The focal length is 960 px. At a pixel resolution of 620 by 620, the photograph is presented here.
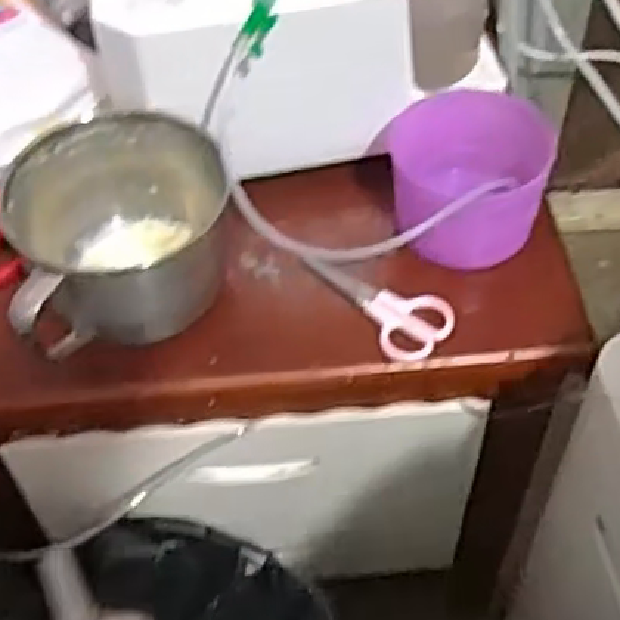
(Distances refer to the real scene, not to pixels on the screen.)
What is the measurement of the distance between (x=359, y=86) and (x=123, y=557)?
0.40 metres

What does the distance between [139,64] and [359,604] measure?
0.49 metres

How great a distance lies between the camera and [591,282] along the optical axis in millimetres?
1233

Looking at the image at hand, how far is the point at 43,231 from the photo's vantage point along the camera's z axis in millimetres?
624

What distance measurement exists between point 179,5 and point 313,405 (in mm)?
273

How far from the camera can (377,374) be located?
62.1cm

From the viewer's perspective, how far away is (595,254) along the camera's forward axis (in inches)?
48.34

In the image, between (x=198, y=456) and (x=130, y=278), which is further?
(x=198, y=456)

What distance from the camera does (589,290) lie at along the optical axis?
1236 mm

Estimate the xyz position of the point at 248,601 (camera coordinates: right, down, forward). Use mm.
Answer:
(-48, 229, 762)

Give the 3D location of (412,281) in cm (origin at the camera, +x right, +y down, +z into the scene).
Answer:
(7.2, -2.1, 67.8)

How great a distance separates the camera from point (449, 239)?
0.67 meters

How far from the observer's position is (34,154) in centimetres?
61.2

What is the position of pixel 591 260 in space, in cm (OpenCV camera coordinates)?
(36.1, -6.4, 123.1)

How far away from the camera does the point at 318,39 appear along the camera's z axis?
61.4cm

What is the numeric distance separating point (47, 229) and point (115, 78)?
10.8cm

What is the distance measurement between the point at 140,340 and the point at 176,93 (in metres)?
0.16

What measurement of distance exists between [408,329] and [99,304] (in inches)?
7.78

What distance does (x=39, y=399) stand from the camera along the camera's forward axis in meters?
0.64
